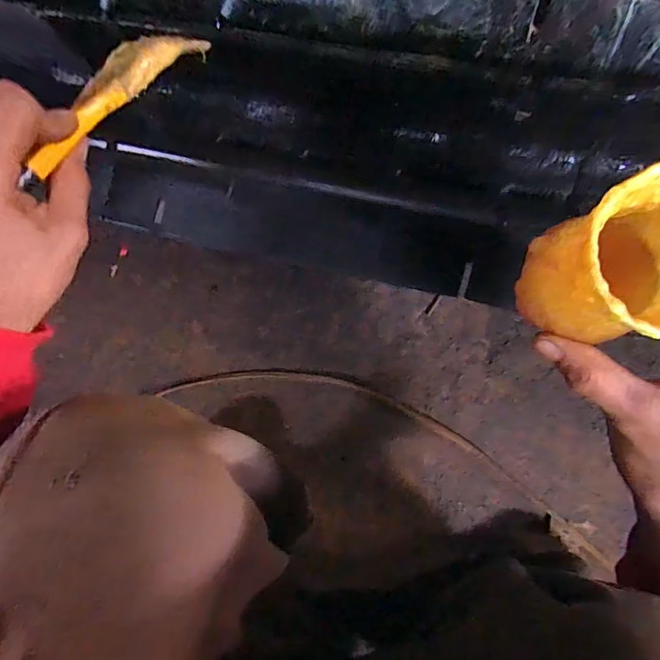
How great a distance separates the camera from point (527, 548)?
1.726 ft

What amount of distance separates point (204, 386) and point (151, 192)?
0.958ft

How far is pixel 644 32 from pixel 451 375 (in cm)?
37.5

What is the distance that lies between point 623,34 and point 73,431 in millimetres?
402

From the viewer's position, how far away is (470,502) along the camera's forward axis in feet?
1.80

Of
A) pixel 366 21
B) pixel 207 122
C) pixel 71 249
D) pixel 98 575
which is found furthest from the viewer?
pixel 207 122

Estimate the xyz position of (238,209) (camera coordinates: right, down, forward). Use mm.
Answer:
(-79, -103, 414)

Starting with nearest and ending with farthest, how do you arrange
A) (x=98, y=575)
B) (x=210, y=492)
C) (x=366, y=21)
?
(x=98, y=575)
(x=210, y=492)
(x=366, y=21)

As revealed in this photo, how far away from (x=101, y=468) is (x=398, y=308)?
45.4 cm

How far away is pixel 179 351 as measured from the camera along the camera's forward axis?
63.9 centimetres

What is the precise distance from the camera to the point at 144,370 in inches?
25.10

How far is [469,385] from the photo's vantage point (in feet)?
1.88

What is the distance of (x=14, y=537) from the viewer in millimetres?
190

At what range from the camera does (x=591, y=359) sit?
0.668ft

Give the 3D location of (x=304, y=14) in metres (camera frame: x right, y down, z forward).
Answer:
(-0.017, -0.226, 0.353)

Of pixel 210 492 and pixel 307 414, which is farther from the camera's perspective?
pixel 307 414

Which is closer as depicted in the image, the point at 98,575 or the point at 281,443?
the point at 98,575

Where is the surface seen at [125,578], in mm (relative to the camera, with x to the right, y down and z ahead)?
(-90, 110, 195)

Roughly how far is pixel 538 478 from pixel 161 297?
555mm

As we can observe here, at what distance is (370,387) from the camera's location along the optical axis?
589mm

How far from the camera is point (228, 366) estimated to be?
62.8 cm

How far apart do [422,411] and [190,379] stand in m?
0.32

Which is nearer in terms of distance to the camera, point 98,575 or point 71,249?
point 98,575
